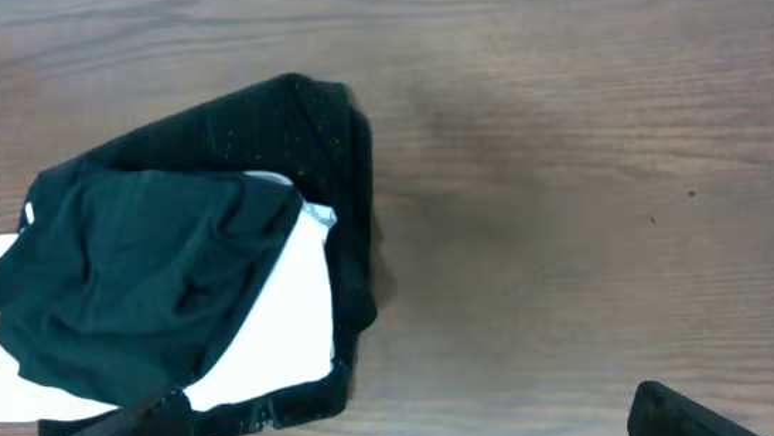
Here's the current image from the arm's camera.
1. Along the line the hand is pointing, how far ahead of the fingertips does the black garment @ (122,286) lie (millimetres)?
134 mm.
2. gripper axis vs the black fabric @ (286,126): inside 51 mm?
No.
3. Tell me the gap between the fingertips and the cloth @ (276,357). In millimetres, please.
Roughly 195 mm.
4. Is the black garment @ (122,286) rightward of where the gripper currently is?
No.
5. What's the along-axis gap between the gripper tips and the black fabric @ (286,126) (millimetres)?
Around 281 mm to go.
